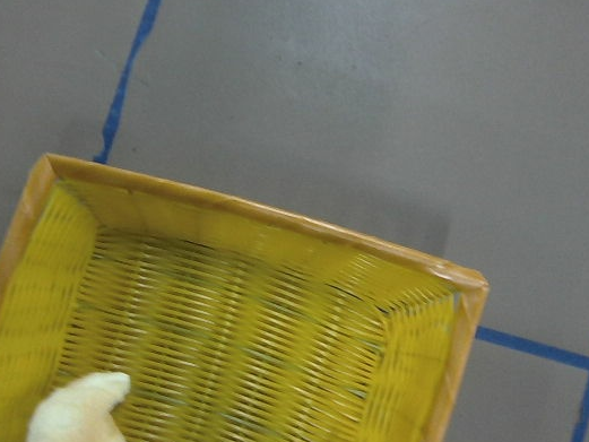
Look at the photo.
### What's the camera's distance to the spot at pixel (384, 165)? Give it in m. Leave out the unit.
0.393

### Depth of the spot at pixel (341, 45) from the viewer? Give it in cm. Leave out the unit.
39.2

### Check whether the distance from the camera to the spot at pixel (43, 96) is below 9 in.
no

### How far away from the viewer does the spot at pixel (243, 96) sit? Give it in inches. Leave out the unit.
15.1

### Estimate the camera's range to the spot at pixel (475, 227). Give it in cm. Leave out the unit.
39.8

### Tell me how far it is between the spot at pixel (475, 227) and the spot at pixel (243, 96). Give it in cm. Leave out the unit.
19.9

